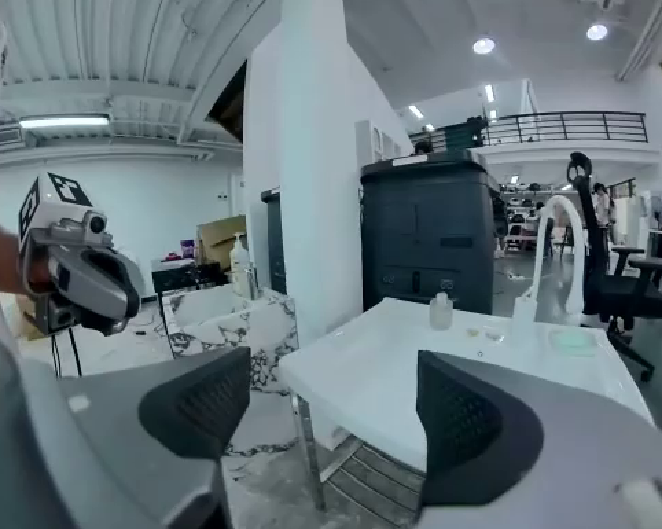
Checking the sink at (361, 382) against the spot at (449, 230), the farther from the camera turns out to be the spot at (449, 230).
The camera sees the bottle at (441, 308) at a depth of 54.0 centimeters.
In this image, the depth of the spot at (249, 128) is roughly 135.7 centimeters.
The spot at (414, 296) appears at a camera distance of 80.3 centimeters.
Relative to the camera, the spot at (298, 184) sits at a depth of 71.2 centimeters.
The camera is separated from the spot at (326, 378) by 38.0 centimeters.
Of the spot at (149, 180) and the spot at (249, 70), the more remote from the camera is the spot at (149, 180).
